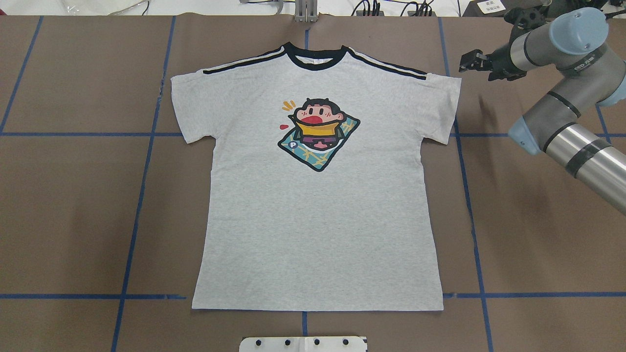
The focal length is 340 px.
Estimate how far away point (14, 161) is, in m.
0.86
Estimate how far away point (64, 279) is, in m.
0.76
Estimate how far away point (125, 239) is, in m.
0.80
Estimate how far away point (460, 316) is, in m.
0.74
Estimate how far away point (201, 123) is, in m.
0.90
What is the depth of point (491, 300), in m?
0.76
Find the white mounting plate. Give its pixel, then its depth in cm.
(275, 343), 70.8 cm
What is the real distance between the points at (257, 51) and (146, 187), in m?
0.48
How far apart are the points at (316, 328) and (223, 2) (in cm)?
109.9
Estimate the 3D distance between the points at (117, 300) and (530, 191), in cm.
100.3
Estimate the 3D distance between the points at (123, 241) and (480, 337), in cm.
82.2
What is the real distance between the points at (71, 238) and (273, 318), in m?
0.51
